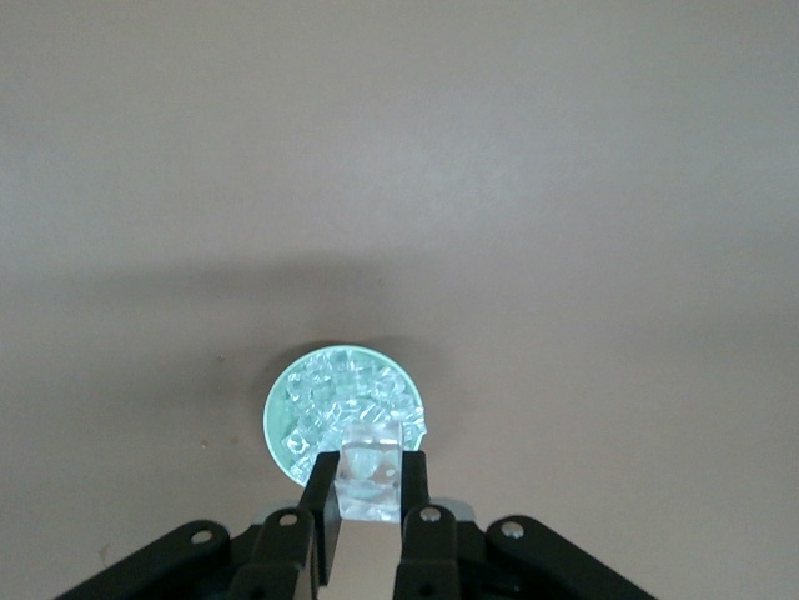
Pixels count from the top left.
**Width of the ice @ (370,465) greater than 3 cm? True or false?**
False

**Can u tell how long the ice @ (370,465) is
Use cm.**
About 3.1 cm

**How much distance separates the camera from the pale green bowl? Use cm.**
About 40.8 cm

